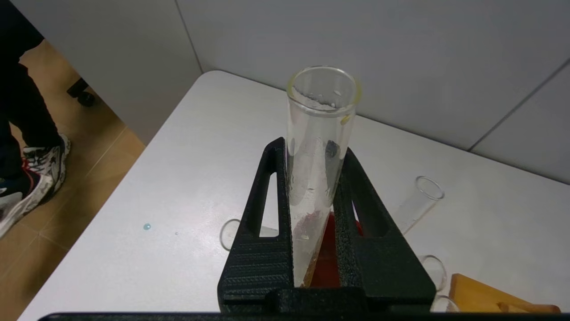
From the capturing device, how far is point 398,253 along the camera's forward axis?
0.246 feet

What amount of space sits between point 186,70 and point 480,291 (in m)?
0.513

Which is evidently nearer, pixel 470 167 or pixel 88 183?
pixel 470 167

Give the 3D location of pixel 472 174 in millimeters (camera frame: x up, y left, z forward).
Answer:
(-21, -237, 355)

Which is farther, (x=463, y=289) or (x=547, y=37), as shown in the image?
(x=463, y=289)

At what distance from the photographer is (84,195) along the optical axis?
1.235 metres

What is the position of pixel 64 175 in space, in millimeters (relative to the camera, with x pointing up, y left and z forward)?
(-76, 965, 1262)

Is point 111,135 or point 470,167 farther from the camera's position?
point 111,135

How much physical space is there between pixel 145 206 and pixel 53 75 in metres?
1.702

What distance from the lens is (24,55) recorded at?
161.6 cm

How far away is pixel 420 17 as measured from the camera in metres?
0.256

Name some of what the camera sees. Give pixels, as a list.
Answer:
- test tube (319,147)

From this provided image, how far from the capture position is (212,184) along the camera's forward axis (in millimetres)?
358

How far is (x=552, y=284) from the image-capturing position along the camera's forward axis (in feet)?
0.967

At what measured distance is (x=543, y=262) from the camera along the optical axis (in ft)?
1.000

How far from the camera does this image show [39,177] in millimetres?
1185

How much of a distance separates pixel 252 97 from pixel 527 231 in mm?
379

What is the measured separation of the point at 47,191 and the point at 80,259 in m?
1.154
